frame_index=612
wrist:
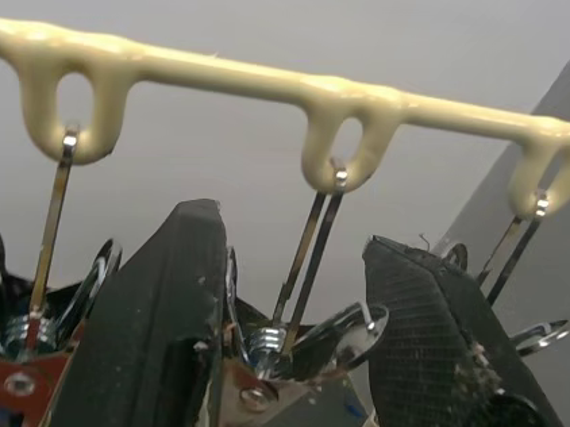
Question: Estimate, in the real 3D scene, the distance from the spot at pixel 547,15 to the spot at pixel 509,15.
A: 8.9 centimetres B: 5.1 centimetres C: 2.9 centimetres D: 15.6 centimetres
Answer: B

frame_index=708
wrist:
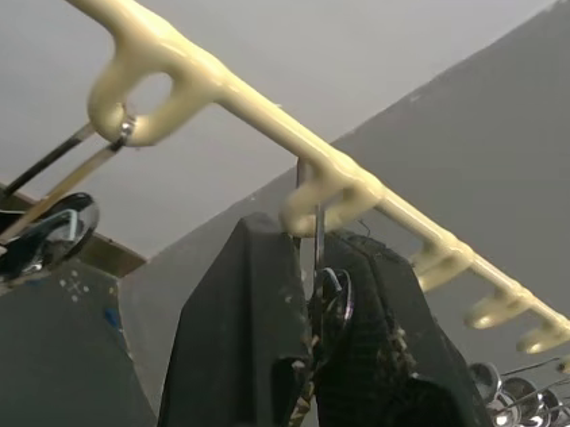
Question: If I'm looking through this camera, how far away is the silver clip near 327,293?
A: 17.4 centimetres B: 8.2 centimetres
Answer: B

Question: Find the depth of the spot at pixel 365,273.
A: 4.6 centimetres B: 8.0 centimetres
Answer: B

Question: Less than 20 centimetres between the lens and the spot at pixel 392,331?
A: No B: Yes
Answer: B

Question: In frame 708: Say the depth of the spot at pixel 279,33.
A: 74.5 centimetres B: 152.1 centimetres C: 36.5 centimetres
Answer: A

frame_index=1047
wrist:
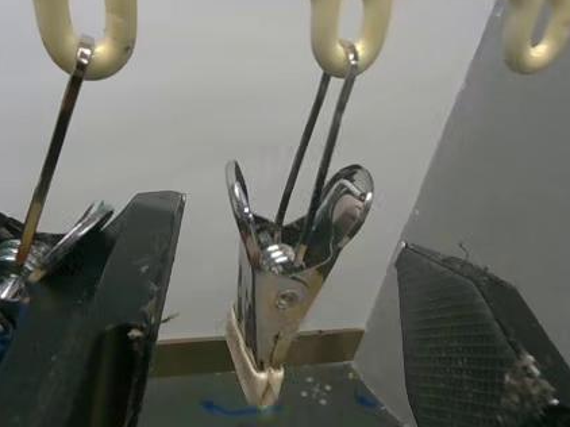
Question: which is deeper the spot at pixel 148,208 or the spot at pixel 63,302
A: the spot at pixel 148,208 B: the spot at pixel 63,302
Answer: A

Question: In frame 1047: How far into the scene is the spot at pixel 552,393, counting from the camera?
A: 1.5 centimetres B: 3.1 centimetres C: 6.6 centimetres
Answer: C

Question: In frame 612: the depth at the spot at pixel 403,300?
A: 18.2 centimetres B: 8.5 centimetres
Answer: B

